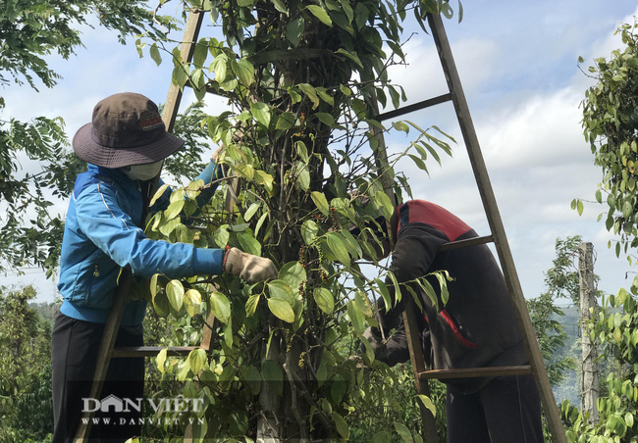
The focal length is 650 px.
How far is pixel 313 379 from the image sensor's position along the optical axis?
6.59 ft

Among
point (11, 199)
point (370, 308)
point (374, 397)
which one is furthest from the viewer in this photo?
point (11, 199)

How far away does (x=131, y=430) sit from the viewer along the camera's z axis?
2.38 metres

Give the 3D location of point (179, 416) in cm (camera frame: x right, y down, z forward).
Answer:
(-43, 60, 200)

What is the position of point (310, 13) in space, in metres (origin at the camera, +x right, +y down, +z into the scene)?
(-0.03, -0.67, 2.07)

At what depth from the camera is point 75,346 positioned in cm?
218

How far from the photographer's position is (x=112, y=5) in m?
7.83

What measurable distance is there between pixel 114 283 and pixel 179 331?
462mm

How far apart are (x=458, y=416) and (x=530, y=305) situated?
949 centimetres

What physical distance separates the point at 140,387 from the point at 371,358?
947 mm

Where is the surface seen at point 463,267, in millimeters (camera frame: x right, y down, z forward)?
(574, 181, 2572)

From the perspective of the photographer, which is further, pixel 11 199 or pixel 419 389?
pixel 11 199

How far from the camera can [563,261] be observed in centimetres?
1124

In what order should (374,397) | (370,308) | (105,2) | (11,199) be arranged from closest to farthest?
(370,308), (374,397), (11,199), (105,2)

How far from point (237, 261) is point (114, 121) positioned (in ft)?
2.32

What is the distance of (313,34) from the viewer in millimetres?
2117

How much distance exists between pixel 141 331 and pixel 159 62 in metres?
1.03

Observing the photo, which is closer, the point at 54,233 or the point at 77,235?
the point at 77,235

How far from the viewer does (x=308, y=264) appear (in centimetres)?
190

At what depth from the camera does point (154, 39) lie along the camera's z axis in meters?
2.00

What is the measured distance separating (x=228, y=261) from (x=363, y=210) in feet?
1.75

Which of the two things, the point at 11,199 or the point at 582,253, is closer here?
the point at 11,199

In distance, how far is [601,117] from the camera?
3.69 meters
